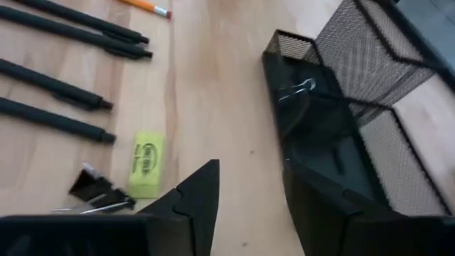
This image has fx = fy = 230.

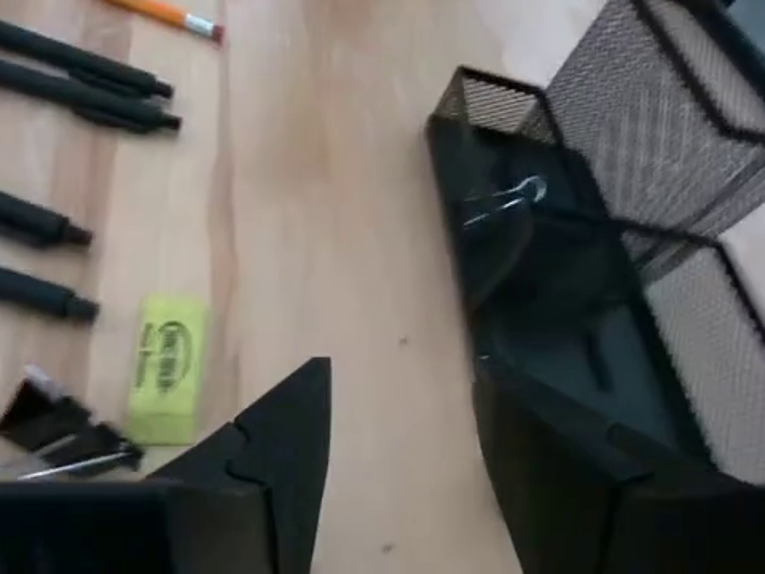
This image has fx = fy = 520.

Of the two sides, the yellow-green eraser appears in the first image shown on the left.
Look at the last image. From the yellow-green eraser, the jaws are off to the right as seen in the photo.
